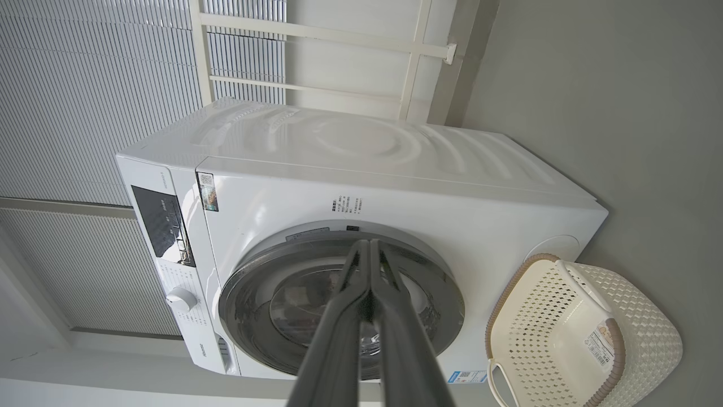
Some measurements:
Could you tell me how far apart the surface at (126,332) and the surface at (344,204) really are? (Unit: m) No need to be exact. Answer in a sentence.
Between the surface at (126,332) and the surface at (344,204), the distance is 2.8 m.

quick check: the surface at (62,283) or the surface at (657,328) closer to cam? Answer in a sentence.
In the comparison between the surface at (62,283) and the surface at (657,328), the closer to the camera is the surface at (657,328).

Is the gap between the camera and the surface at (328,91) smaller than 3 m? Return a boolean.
True

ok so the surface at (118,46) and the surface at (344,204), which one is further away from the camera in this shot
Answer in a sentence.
Comparing the surface at (344,204) and the surface at (118,46), the more distant object is the surface at (118,46).

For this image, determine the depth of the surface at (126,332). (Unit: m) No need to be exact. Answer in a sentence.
In camera coordinates, the surface at (126,332) has a depth of 2.2 m.

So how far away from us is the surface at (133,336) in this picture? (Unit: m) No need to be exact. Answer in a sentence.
The range from the camera to the surface at (133,336) is 2.2 m.

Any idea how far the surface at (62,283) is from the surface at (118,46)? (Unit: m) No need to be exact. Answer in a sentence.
The Euclidean distance from the surface at (62,283) to the surface at (118,46) measures 1.8 m.

